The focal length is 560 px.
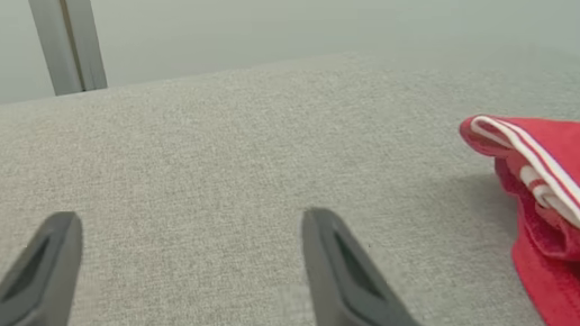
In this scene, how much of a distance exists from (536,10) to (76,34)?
61.0cm

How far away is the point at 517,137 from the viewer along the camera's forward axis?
24.7 cm

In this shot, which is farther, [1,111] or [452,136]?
[1,111]

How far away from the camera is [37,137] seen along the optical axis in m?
0.355

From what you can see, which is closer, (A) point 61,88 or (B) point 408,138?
(B) point 408,138

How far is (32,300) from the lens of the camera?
78 mm

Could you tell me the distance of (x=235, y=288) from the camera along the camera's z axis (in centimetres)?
23.9

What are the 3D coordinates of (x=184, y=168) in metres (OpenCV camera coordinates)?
(-0.060, 0.003, 0.317)

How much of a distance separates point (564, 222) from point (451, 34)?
62.0cm

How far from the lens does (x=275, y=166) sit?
1.045ft

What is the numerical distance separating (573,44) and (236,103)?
64.0 centimetres

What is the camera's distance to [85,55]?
2.311ft

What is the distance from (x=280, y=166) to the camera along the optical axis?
0.318m

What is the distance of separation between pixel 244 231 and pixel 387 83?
0.195 metres

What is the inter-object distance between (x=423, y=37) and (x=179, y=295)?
0.653 meters

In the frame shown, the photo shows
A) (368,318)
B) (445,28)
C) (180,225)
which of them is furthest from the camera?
(445,28)

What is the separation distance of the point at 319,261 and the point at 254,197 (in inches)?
7.73

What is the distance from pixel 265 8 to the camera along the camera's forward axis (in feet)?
2.404

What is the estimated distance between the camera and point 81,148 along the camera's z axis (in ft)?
1.113

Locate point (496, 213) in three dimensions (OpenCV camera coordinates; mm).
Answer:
(95, 24, 286)

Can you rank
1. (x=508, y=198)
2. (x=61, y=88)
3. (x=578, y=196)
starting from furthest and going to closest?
1. (x=61, y=88)
2. (x=508, y=198)
3. (x=578, y=196)

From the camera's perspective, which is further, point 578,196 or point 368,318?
point 578,196

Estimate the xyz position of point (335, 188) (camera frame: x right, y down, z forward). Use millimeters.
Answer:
(23, 14, 301)
